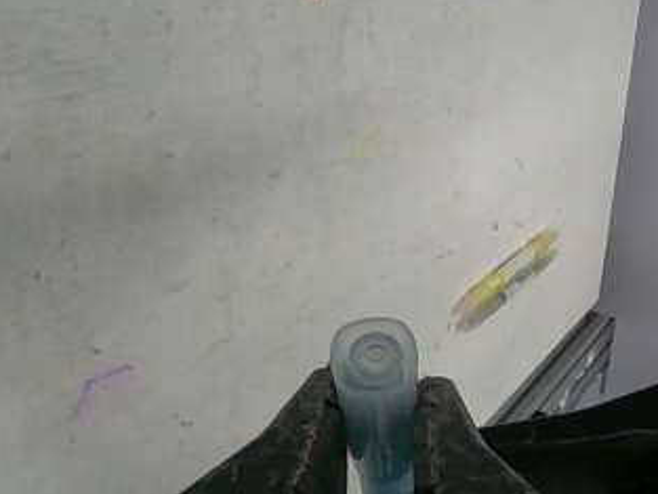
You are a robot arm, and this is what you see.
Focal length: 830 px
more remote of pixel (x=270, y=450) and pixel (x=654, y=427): Pixel (x=654, y=427).
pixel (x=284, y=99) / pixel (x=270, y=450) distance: 9 inches.
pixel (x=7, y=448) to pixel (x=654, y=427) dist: 7 inches.
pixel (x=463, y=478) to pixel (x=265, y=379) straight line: 10 inches.
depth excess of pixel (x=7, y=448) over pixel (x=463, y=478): 6 inches.
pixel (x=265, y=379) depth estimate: 13 inches.
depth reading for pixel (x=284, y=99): 12 inches.
